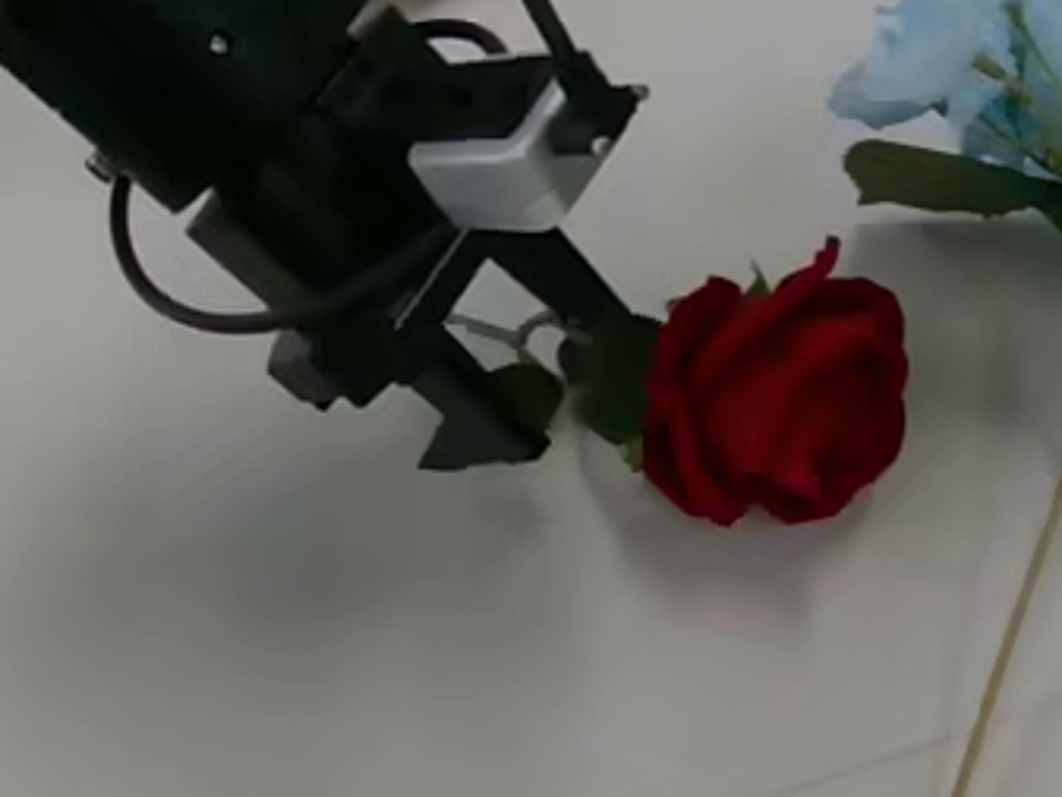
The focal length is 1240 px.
Question: If the photo were rotated 180 degrees, which side would the red flower at (808,395) end up on, left or right?
Answer: Left

Question: If you pull the red flower at (808,395) toward the centre of the photo, on which side of it are you, left or right?
Answer: Left

